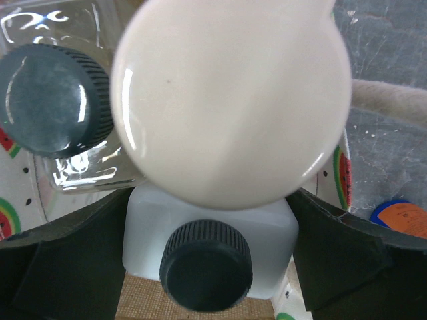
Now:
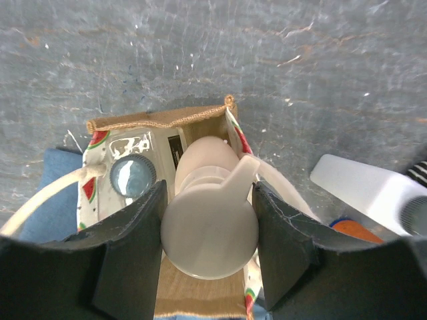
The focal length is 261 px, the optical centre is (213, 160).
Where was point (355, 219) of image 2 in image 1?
[413, 201]
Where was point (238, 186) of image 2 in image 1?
moved
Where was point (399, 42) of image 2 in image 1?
out of view
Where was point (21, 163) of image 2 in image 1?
out of view
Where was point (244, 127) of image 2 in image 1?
hidden
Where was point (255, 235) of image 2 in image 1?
on the gripper
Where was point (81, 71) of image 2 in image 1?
out of view
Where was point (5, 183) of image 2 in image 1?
out of view
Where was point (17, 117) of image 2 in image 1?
out of view
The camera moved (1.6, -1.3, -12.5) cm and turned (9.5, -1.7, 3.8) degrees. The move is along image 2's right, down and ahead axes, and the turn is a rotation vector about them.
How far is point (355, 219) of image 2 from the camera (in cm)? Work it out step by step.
Same point in image 1: (413, 201)
Lens distortion: small
Corrected for the turn = (413, 201) rotated by (-9.5, 1.7, -3.8) degrees = (437, 234)
Shift in x = 437 - 355 = 82 px
Pixels from centre = 437 - 213 = 224 px
Depth = (focal length · move right - pixels from centre · move ahead) / shift = (261 · 1.6 - 224 · (-12.5)) / 82 = (417.6 - (-2800)) / 82 = 3217.6 / 82 = 39.2 cm
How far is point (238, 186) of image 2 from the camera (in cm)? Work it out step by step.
Same point in image 1: it moved, so can't triangulate
Estimated depth ≈ 12.0 cm
